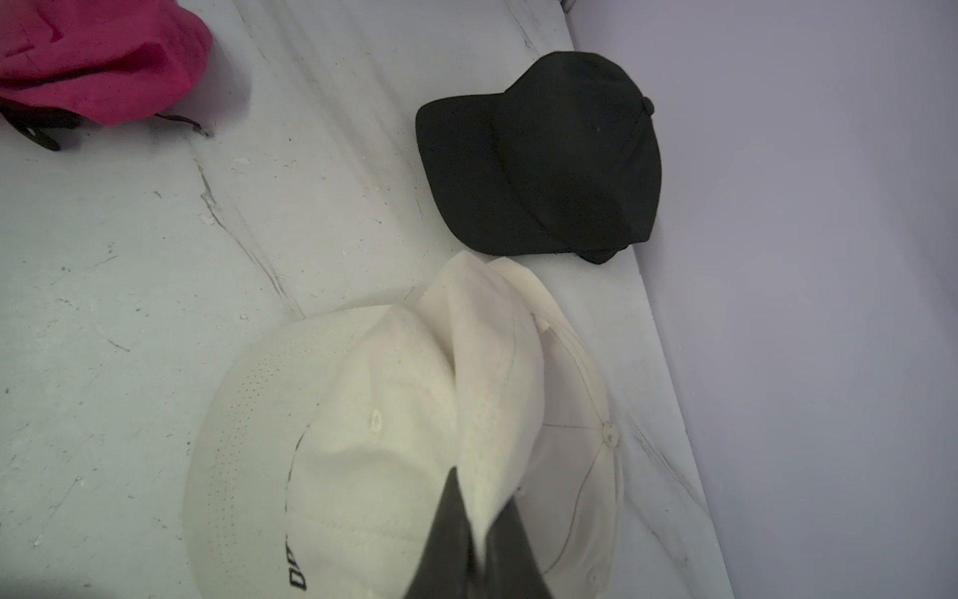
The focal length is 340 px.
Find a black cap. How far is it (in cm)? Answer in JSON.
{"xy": [550, 156], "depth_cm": 29.4}
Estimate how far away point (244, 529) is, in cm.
20.1
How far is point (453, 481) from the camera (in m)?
0.085
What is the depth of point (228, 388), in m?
0.224
